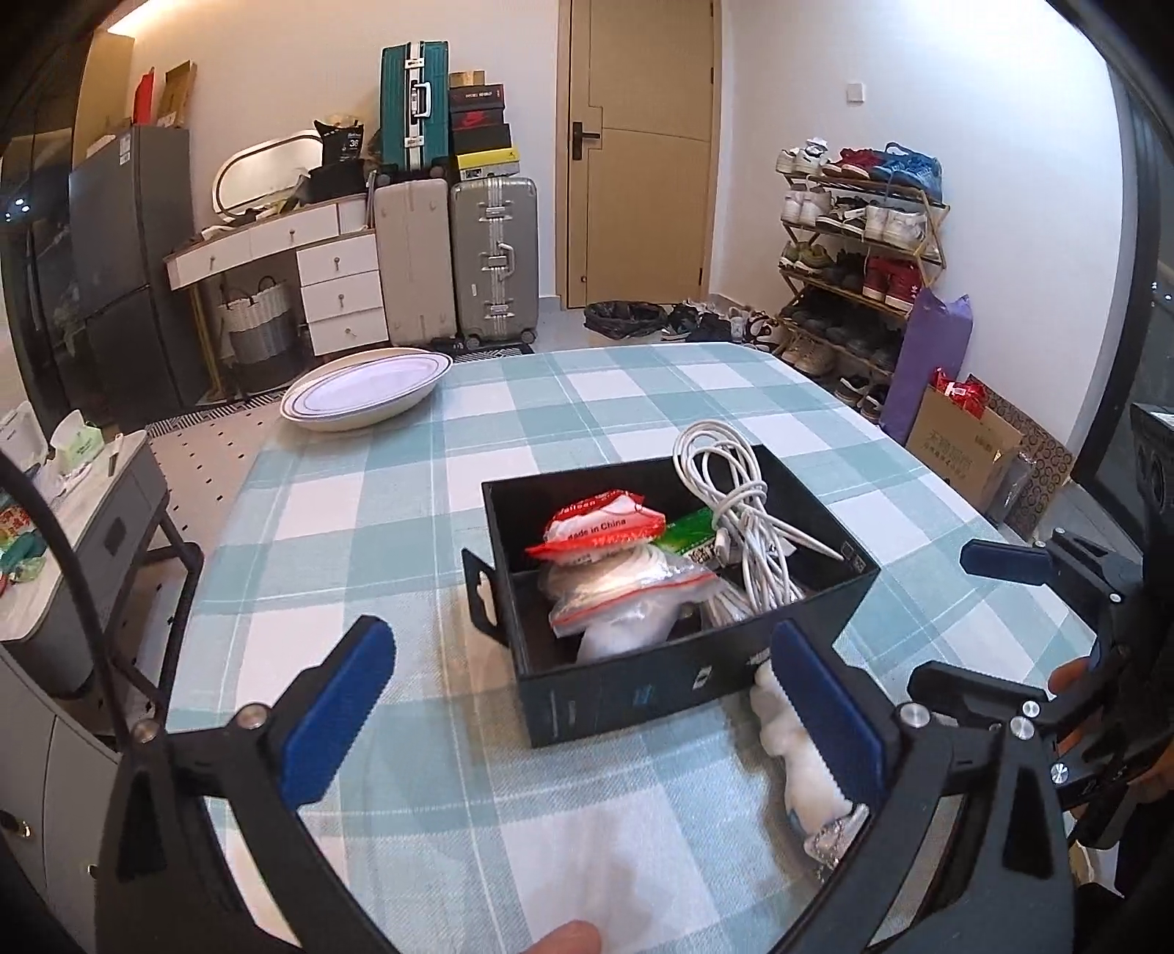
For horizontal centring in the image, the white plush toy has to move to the left.
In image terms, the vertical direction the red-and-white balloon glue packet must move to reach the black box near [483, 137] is up.
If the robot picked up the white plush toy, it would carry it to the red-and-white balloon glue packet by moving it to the left in the frame.
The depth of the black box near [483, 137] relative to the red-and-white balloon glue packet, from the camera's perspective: farther.
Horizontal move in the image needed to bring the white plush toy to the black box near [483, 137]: left.
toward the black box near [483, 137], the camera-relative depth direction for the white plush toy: farther
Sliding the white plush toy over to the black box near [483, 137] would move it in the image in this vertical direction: up.
